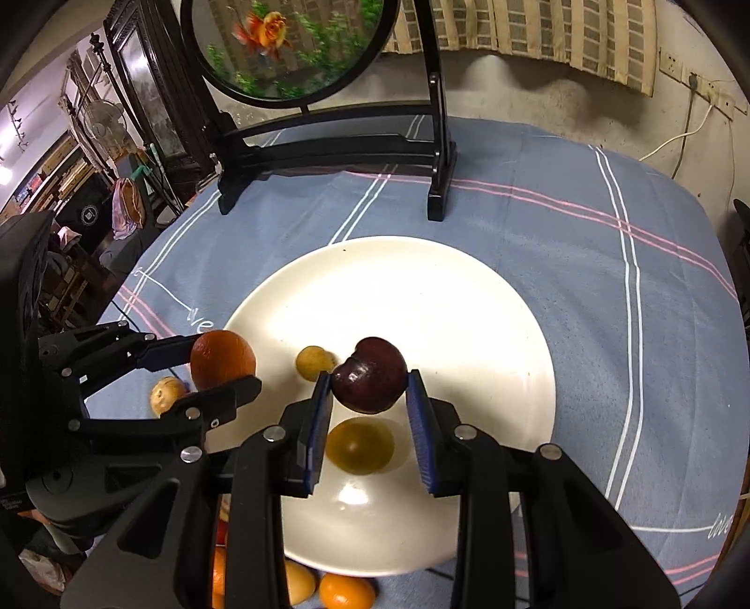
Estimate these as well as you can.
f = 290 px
Input: For a two-finger grasp, how wide is the dark plum?
Output: 3.1 centimetres
